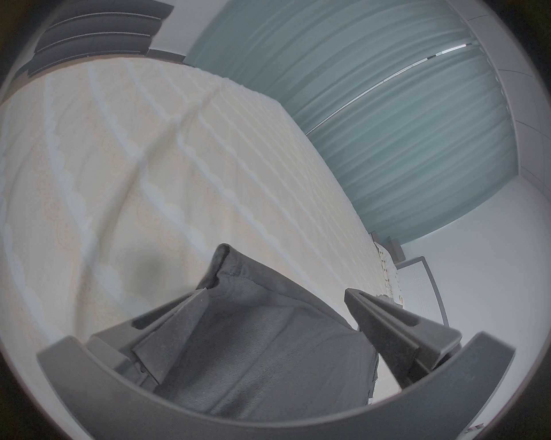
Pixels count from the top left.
Query: depth from camera for the spot at pixel [361, 200]
Result: The z-distance from the camera to the spot at pixel [361, 200] is 1343 mm.
Query: i need the depth for the spot at pixel [397, 217]
Result: Looking through the camera, the spot at pixel [397, 217] is about 1341 mm away.
Query: Quick one: depth of the spot at pixel [314, 126]?
Result: From the lens, the spot at pixel [314, 126] is about 1109 mm away.
Query: Identify the one closer to the camera: the spot at pixel [175, 174] or the spot at pixel [318, 236].
Result: In the depth comparison of the spot at pixel [175, 174] and the spot at pixel [318, 236], the closer one is the spot at pixel [175, 174].
Query: How far back from the lens is the spot at pixel [363, 311]?
Result: The spot at pixel [363, 311] appears at a camera distance of 67 mm.
Query: What is the distance between the spot at pixel [318, 236] and the spot at pixel [388, 200], measured point to point?
Result: distance from the spot at pixel [318, 236] to the spot at pixel [388, 200] is roughly 1395 mm
Query: I need the actual distance from the spot at pixel [314, 126] to the spot at pixel [175, 174], not the on-screen one.
Result: The actual distance between the spot at pixel [314, 126] and the spot at pixel [175, 174] is close to 1294 mm.
Query: Could you work out the distance between the spot at pixel [361, 200] and the spot at pixel [363, 311]?
Result: The spot at pixel [361, 200] and the spot at pixel [363, 311] sit about 1528 mm from each other.
